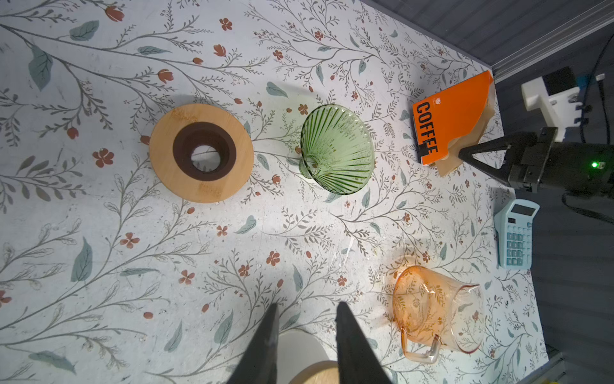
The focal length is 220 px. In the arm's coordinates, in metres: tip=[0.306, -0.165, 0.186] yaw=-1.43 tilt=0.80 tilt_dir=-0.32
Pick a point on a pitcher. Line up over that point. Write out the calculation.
Pitcher: at (435, 309)
Spot straight below the gripper: (240, 273)
Offset right in the image ≈ 0.261 m
Offset up in the image ≈ -0.052 m
Image right, in the arm's axes = (cos(yaw), sin(yaw)) = (cos(-1.43), sin(-1.43)) = (0.140, -0.990)
Image up, in the arm's axes = (-sin(yaw), cos(yaw)) = (0.990, 0.140)
Move = offset right × image right + offset up × image up = 0.261 × (0.140, -0.990) + (-0.052) × (0.990, 0.140) = (-0.015, -0.266) m
Target = tip + move = (0.306, -0.165) + (-0.015, -0.266) = (0.291, -0.431) m
Length of the move = √((-0.015)² + (-0.266)²) = 0.266 m
Lined up already (within 0.02 m)? 0.266 ≥ 0.02, so no
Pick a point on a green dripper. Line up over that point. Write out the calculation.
Green dripper: at (337, 149)
Spot straight below the gripper: (240, 273)
Offset right in the image ≈ 0.106 m
Offset up in the image ≈ 0.143 m
Image right, in the arm's axes = (cos(yaw), sin(yaw)) = (cos(-1.43), sin(-1.43)) = (0.140, -0.990)
Image up, in the arm's axes = (-sin(yaw), cos(yaw)) = (0.990, 0.140)
Move = offset right × image right + offset up × image up = 0.106 × (0.140, -0.990) + 0.143 × (0.990, 0.140) = (0.156, -0.085) m
Target = tip + move = (0.306, -0.165) + (0.156, -0.085) = (0.462, -0.250) m
Length of the move = √(0.156² + (-0.085)²) = 0.178 m
Lined up already (within 0.02 m)? 0.178 ≥ 0.02, so no
